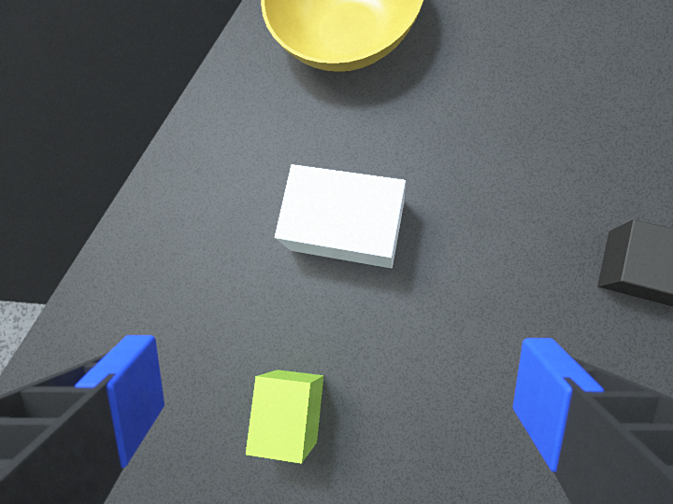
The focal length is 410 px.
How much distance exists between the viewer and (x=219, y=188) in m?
0.406

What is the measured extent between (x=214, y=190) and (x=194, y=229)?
0.138 feet

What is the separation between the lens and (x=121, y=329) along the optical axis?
391 millimetres

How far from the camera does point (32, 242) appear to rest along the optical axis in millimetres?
691

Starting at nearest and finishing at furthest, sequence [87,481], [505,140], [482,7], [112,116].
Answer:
[87,481], [505,140], [482,7], [112,116]

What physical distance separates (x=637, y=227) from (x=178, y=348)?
1.285 ft

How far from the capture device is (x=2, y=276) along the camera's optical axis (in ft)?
2.206

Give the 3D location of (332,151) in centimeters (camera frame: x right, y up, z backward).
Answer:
(-0.4, 9.6, -39.6)

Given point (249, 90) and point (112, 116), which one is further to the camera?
point (112, 116)

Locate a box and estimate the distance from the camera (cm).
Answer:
[341,215], 32.6 cm

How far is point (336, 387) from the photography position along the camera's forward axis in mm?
353

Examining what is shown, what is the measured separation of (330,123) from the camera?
0.402 meters

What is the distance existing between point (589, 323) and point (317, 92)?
321 millimetres

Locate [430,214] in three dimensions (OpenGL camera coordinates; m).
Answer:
(0.084, 0.034, -0.371)

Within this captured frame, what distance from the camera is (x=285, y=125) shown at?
16.08 inches

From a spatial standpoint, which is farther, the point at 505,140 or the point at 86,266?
the point at 86,266

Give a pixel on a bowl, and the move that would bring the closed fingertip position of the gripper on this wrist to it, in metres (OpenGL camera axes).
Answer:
(339, 29), offset (0.003, 0.255, -0.314)

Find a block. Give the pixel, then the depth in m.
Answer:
(284,415), 0.299 m

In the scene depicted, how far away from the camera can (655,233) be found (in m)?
0.305

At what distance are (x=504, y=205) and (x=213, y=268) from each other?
271 mm
